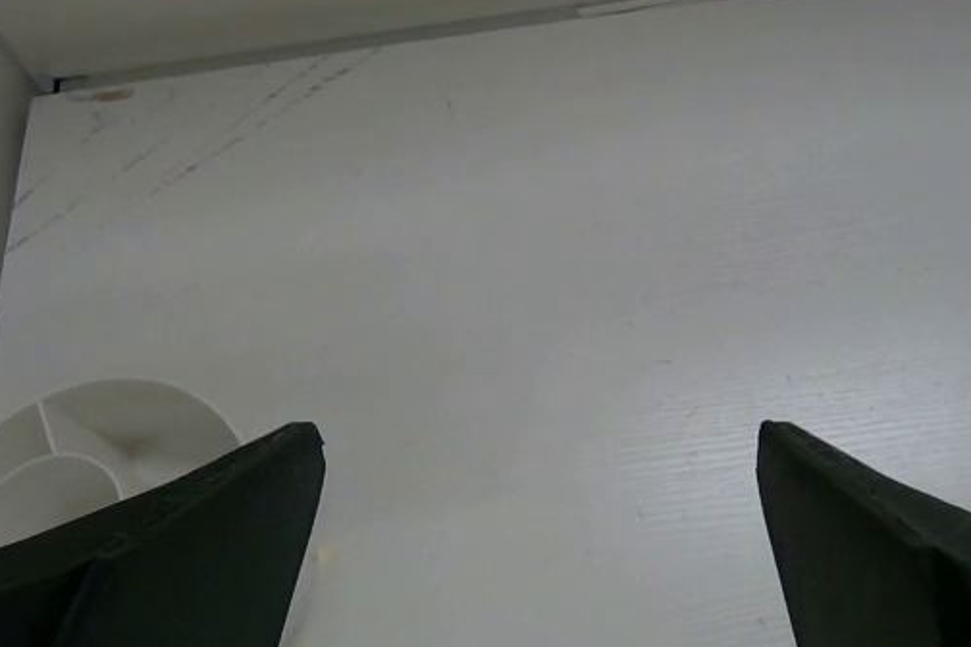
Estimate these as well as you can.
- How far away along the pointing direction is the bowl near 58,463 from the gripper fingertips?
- Looks like 7.3 centimetres.
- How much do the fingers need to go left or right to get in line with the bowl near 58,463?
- 19.5 centimetres to the left, approximately.
